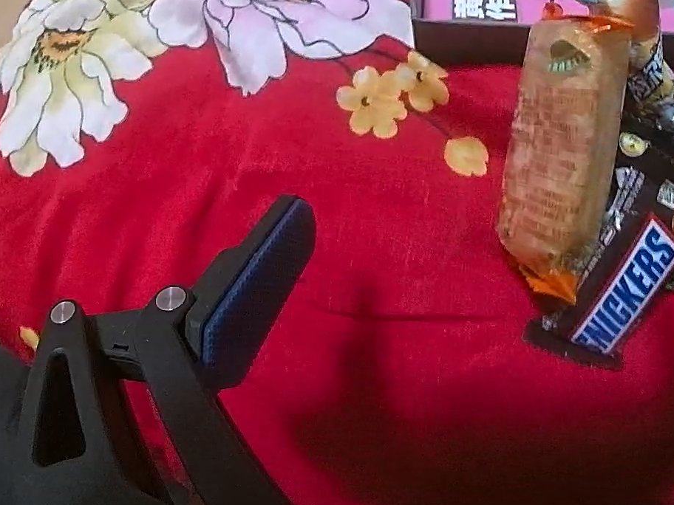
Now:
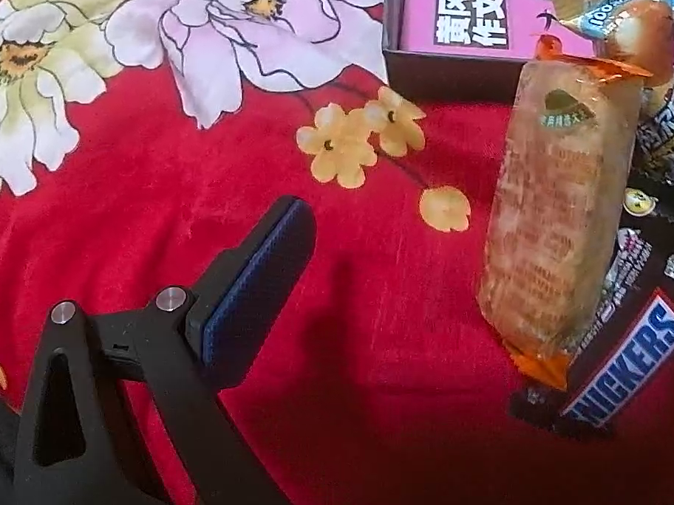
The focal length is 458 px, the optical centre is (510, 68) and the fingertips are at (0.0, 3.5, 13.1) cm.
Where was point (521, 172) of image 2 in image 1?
[532, 113]
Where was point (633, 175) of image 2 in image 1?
[627, 118]
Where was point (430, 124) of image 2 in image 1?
[453, 82]
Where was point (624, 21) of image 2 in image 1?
out of view
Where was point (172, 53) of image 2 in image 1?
[217, 31]
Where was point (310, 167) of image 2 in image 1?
[349, 121]
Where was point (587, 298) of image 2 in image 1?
[590, 222]
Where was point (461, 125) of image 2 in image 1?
[479, 84]
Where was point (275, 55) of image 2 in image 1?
[315, 28]
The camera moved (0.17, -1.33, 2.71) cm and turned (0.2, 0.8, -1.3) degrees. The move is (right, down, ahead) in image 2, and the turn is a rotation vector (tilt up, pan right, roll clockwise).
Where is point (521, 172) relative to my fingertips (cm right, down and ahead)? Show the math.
Same point in image 1: (532, 113)
Lens distortion: small
Without the rotation = (532, 113) rotated by (-0.2, -0.8, 1.3) degrees = (525, 115)
Shift in y = 115 - 172 = -57 px
Pixels from centre = 115 - 68 = 47 px
Depth = (focal length * move down - pixels from centre * move ahead) / shift = (458 * (-1.33) - 47 * 2.71) / (-57) = (-609.14 - 127.37) / (-57) = -736.51 / (-57) = 12.9 cm
Right of the camera = (x - centre x) * depth / focal length = (521 - 510) * 12.9 / 458 = 0.3 cm
Down from the camera = (y - centre y) * depth / focal length = (172 - 68) * 12.9 / 458 = 2.9 cm
From the fingertips = (right, down, depth) - fingertips = (0.3, 2.9, 12.9) - (0.0, 3.5, 13.1) = (0.3, -0.6, -0.2) cm
Would closing now pinch that exact spot? yes
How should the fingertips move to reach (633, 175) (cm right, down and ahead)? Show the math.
Same point in image 1: (627, 118)
Lens distortion: small
Without the rotation = (627, 118) rotated by (-0.2, -0.8, 1.3) degrees = (619, 122)
Shift in y = 122 - 175 = -53 px
Pixels from centre = 122 - 68 = 54 px
Depth = (focal length * move down - pixels from centre * move ahead) / shift = (458 * (-1.33) - 54 * 2.71) / (-53) = (-609.14 - 146.34) / (-53) = -755.48 / (-53) = 14.3 cm
Right of the camera ~ 4.0 cm
Down from the camera ~ 3.5 cm
From the fingertips = (right, down, depth) - fingertips = (4.0, 3.5, 14.3) - (0.0, 3.5, 13.1) = (4.0, 0.0, 1.2) cm
Would closing now pinch that exact spot? maybe
